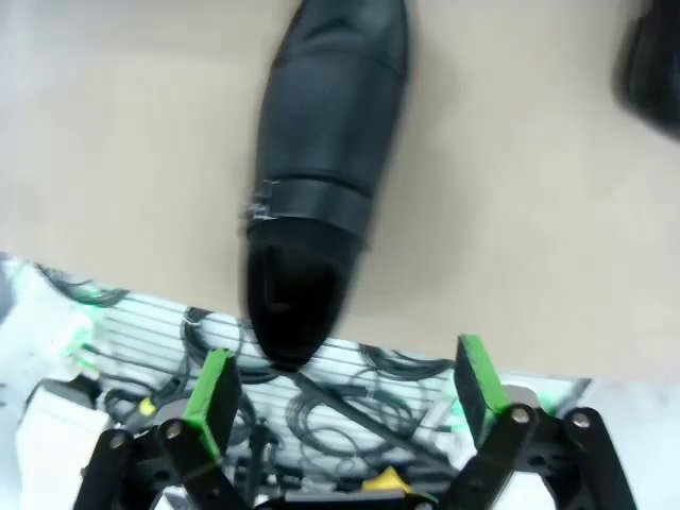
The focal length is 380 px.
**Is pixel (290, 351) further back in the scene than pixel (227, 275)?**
No.

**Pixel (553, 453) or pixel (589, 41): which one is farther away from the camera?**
Pixel (589, 41) is further away.

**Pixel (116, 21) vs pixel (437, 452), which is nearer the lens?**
Pretty sure it's pixel (116, 21).

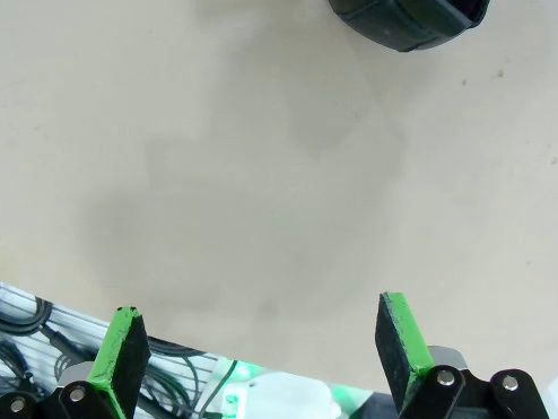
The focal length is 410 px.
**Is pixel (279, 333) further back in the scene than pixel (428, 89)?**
Yes.

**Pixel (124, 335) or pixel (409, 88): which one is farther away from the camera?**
Pixel (409, 88) is further away.

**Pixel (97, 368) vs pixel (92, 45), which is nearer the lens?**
Pretty sure it's pixel (97, 368).

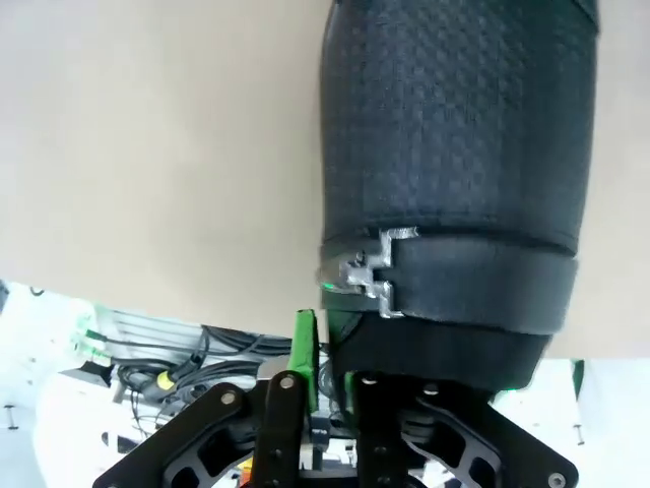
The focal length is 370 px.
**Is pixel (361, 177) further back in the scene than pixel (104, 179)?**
No.

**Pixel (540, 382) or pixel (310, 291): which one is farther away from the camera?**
Pixel (540, 382) is further away.

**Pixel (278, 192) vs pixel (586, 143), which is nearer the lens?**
Pretty sure it's pixel (586, 143).

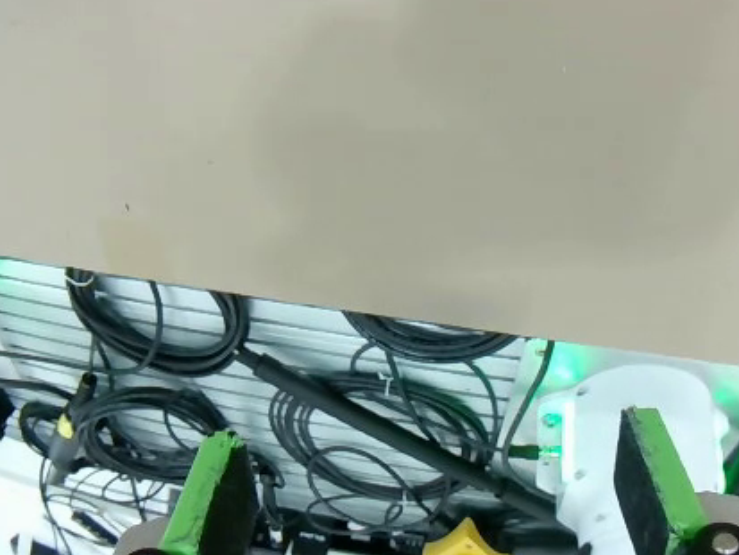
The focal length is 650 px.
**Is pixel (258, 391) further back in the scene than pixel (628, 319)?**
Yes.

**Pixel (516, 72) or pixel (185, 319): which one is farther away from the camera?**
Pixel (185, 319) is further away.

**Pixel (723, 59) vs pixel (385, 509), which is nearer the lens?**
Pretty sure it's pixel (723, 59).

